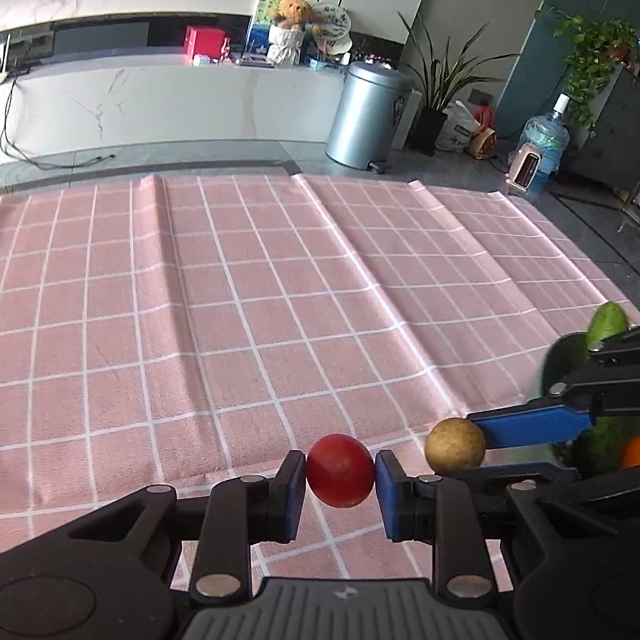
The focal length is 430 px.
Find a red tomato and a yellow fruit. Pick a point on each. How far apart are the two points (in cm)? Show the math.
Red tomato: pixel (341, 467), depth ~ 14.9 cm
Yellow fruit: pixel (456, 443), depth ~ 16.3 cm
Difference across the image ~ 4.5 cm
Depth difference = 16.3 - 14.9 = 1.4 cm
Straight-line distance = sqrt(difference across the image**2 + depth difference**2) = sqrt(4.5**2 + 1.4**2) = 4.7 cm
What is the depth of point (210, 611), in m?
0.051
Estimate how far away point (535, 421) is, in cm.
15.9
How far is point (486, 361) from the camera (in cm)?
34.2
